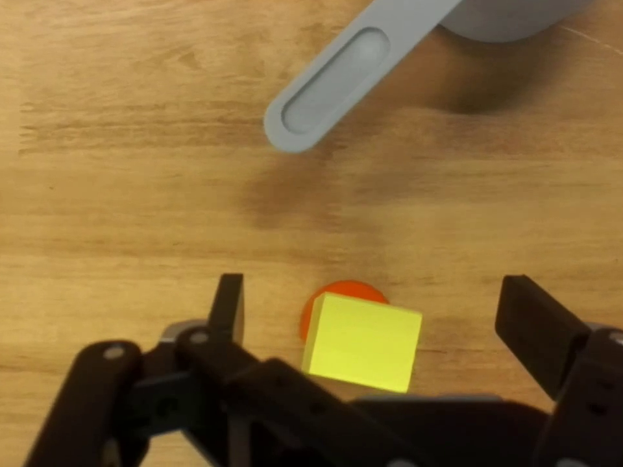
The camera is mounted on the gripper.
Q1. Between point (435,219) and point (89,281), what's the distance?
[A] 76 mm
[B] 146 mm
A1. [B]

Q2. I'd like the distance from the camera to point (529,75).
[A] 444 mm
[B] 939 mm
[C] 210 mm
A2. [C]

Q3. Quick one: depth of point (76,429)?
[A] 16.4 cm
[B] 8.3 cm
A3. [B]

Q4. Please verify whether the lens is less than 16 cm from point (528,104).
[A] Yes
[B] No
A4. [B]

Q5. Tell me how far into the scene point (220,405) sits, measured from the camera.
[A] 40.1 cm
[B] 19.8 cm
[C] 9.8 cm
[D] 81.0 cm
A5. [C]

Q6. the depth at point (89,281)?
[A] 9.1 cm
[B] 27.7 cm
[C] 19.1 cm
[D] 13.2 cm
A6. [C]

